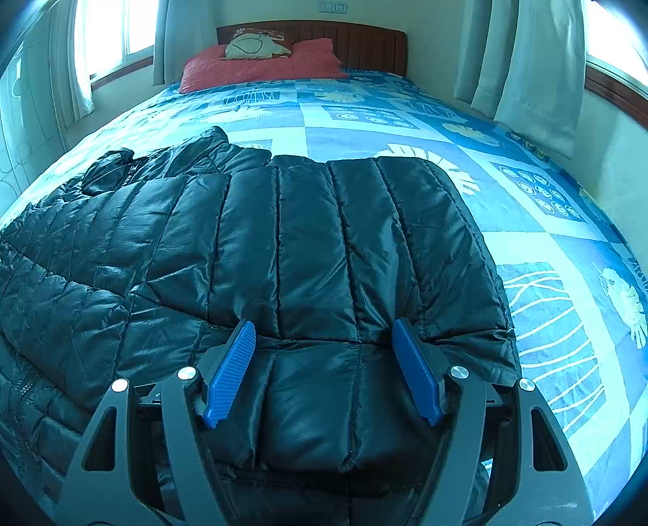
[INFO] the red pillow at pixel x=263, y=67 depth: 81.6 cm.
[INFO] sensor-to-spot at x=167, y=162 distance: 20.1 cm.
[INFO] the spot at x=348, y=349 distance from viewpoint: 10.4 cm.
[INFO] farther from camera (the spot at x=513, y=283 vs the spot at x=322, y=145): The spot at x=322, y=145.
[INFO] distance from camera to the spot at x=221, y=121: 35.0 cm.
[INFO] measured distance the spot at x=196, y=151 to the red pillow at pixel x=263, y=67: 96.4 cm.
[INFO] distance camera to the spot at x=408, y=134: 33.5 cm.
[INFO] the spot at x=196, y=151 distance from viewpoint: 21.0 cm.
